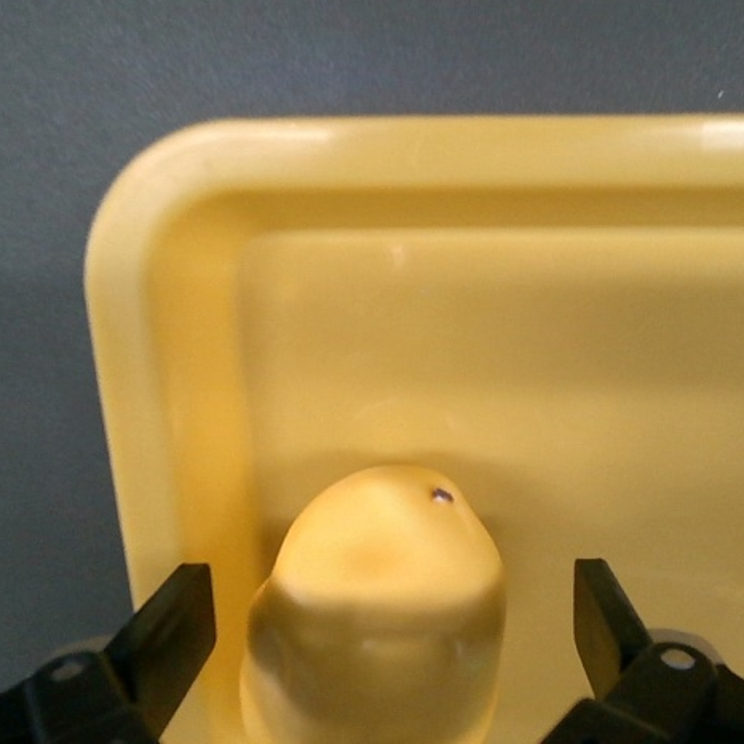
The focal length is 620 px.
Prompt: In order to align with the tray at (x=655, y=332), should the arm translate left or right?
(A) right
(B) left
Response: (A)

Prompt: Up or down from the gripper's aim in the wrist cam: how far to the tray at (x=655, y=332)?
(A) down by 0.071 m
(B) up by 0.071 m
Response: (B)

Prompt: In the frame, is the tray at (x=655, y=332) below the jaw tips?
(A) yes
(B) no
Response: (B)

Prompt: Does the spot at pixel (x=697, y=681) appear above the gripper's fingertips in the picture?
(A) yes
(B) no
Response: (B)

